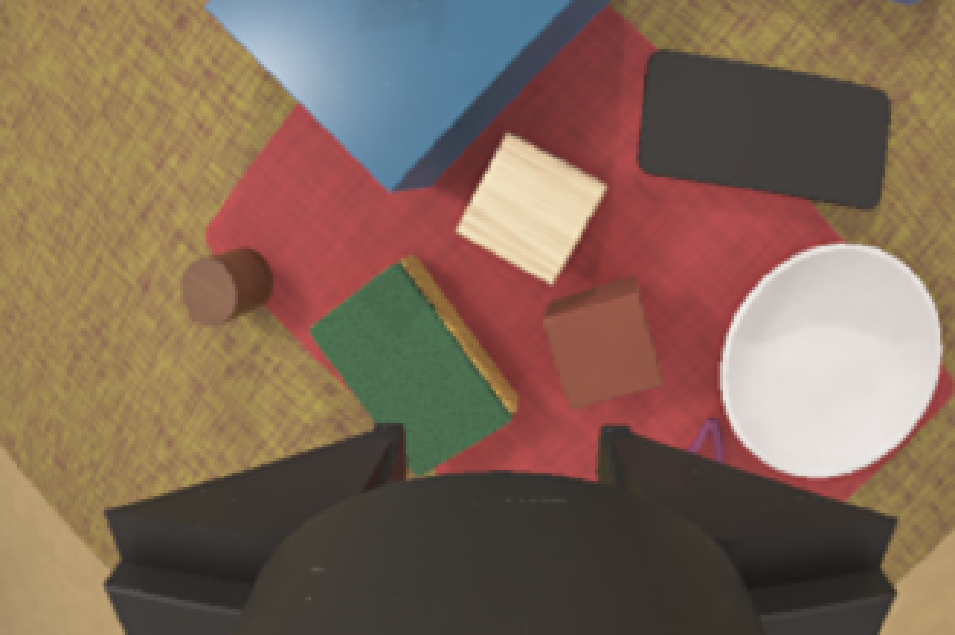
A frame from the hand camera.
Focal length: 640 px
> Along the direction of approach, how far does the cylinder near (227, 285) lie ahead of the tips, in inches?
9.6 in
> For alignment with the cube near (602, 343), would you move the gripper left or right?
right
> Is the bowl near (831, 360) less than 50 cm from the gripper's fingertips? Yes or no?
yes
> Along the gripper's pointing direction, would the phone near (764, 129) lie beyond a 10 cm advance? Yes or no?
yes
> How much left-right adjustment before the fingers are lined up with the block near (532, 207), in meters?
0.014 m right
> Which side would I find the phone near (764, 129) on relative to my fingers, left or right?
right
